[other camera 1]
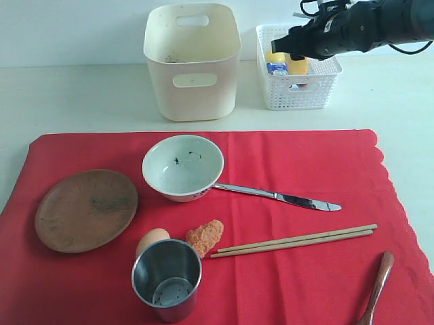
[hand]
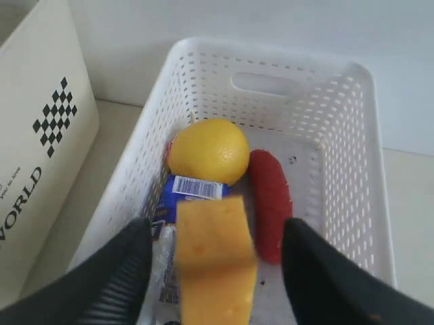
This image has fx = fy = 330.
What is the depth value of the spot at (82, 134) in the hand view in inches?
10.4 inches
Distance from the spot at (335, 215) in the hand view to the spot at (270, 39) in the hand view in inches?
5.3 inches
